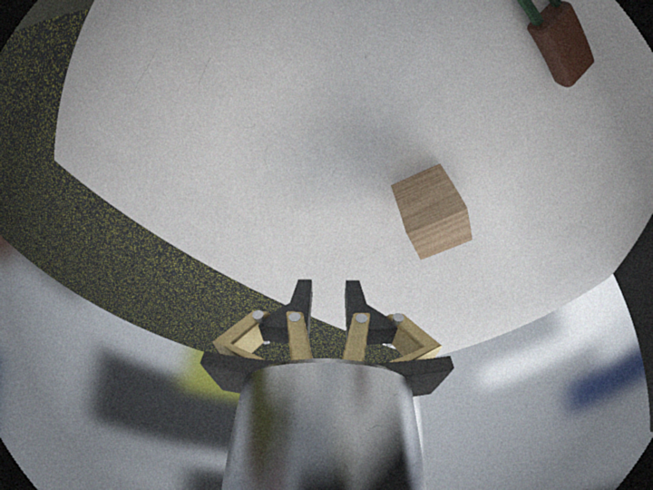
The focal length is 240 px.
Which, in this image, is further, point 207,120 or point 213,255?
point 213,255

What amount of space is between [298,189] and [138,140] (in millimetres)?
111

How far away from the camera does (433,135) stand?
0.111 m

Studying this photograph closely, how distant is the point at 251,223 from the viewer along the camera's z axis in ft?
0.540

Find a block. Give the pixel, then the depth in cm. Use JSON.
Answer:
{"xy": [432, 211], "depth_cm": 11.1}

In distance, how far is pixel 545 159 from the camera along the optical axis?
0.362 feet

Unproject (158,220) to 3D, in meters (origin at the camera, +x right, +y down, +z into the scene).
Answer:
(-0.137, -0.020, 0.158)

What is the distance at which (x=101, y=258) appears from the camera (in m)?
1.380

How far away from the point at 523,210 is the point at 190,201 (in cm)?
26.6

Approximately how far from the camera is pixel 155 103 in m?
0.088

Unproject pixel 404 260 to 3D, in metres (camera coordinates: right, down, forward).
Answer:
(0.070, 0.014, 0.204)

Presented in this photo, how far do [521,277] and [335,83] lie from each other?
331mm

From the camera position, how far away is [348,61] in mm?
83

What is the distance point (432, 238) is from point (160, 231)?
20.5cm

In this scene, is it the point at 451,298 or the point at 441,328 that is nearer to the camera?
the point at 451,298

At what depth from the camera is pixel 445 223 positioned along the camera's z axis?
0.356ft

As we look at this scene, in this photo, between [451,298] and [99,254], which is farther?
[99,254]

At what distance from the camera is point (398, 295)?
10.21 inches
